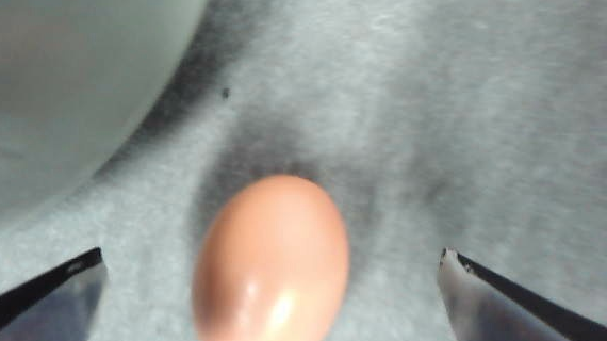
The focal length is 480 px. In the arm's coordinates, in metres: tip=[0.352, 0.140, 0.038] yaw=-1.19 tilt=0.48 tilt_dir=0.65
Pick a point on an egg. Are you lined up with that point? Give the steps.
Egg: at (268, 277)
Spot straight below the gripper: (274, 260)
Gap right in the picture ~ 0.000 m
Gap up in the picture ~ -0.003 m
Picture right, in the arm's axes = (cos(yaw), sin(yaw)) = (cos(-1.19), sin(-1.19)) = (0.372, -0.928)
Picture up, in the arm's axes = (-sin(yaw), cos(yaw)) = (0.928, 0.372)
Move = gap right * picture right + gap up * picture up = 0.000 * (0.372, -0.928) + (-0.003) * (0.928, 0.372) = (-0.003, -0.001) m
Goal = tip + move = (0.352, 0.140) + (-0.003, -0.001) = (0.349, 0.139) m
Distance to move = sqrt((-0.003)**2 + (-0.001)**2) = 0.003 m
Lined up (within 0.02 m)? 0.003 < 0.02, so yes
